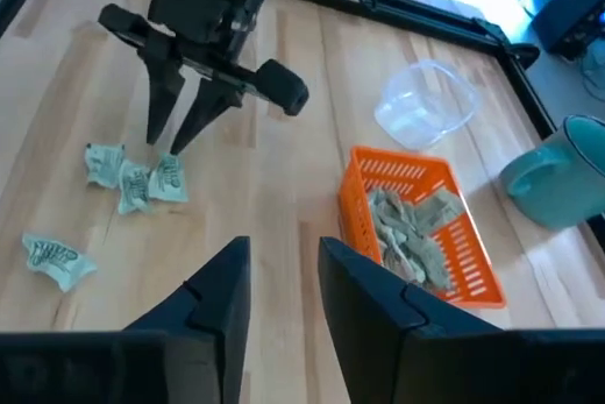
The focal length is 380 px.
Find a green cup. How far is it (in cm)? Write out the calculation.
Position in the image: (566, 181)
Opposite edges: (547, 140), (604, 211)
Size in the image = sqrt((604 - 547)^2 + (211 - 140)^2) = 91 px
True size ≈ 9.6 cm
Depth = focal length * true size / size in the image = 380 * 9.6 / 91 = 40.1 cm
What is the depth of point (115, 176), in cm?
32.6
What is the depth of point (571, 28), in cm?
282.0
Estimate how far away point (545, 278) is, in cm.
40.7
